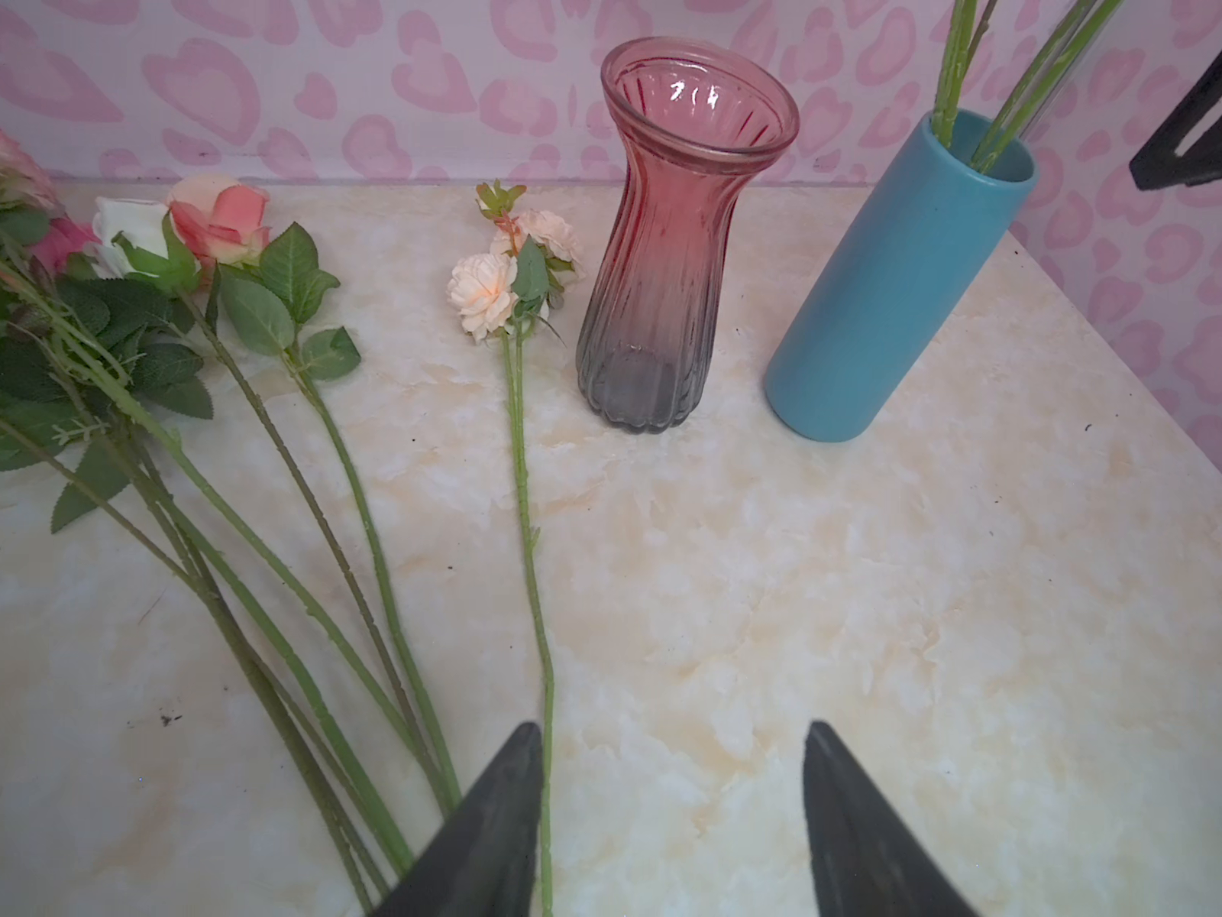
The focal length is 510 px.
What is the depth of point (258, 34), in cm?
41.0
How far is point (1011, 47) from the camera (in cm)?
62.3
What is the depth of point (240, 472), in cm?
32.8
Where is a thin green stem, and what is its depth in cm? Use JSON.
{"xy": [299, 377], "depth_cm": 36.3}
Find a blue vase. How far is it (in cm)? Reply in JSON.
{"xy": [930, 224], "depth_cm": 28.4}
